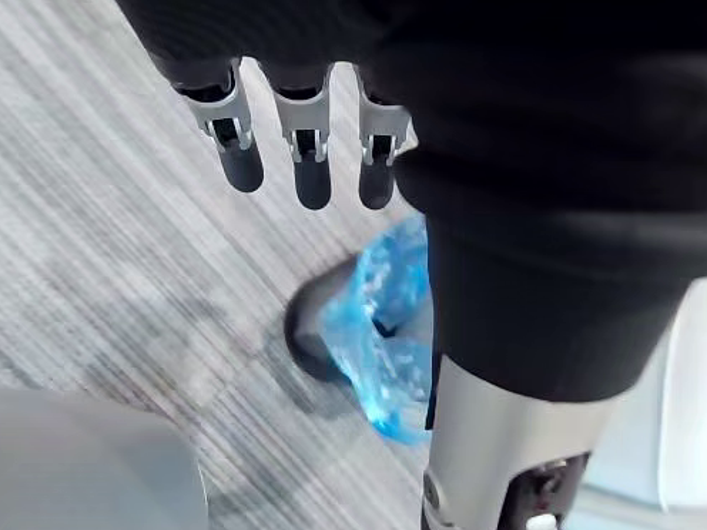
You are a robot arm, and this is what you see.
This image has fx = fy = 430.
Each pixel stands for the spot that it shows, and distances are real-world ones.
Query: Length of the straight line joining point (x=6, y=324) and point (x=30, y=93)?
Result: distance from point (x=6, y=324) to point (x=30, y=93) is roughly 24.6 centimeters
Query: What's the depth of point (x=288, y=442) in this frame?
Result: The estimated depth of point (x=288, y=442) from the camera is 54.0 centimeters.
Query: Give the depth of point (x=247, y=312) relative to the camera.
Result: The camera is separated from point (x=247, y=312) by 54.5 centimeters.
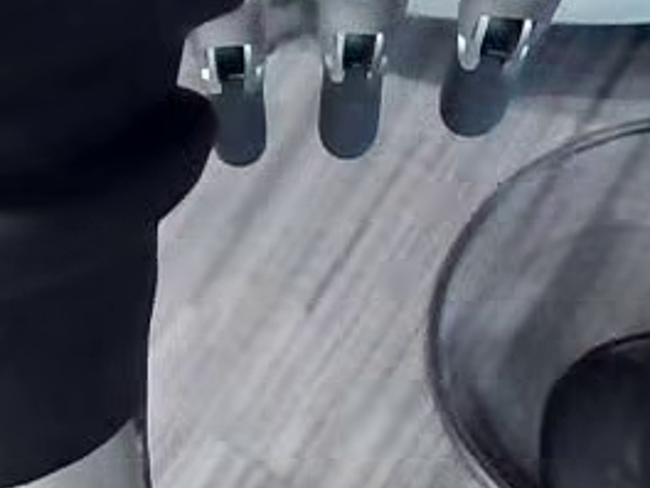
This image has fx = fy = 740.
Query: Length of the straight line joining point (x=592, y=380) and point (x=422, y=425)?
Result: distance from point (x=592, y=380) to point (x=422, y=425) is roughly 12.8 centimeters
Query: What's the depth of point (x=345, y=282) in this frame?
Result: The estimated depth of point (x=345, y=282) from the camera is 66.2 centimeters.
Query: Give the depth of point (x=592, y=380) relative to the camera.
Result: The camera is separated from point (x=592, y=380) by 57.1 centimeters.
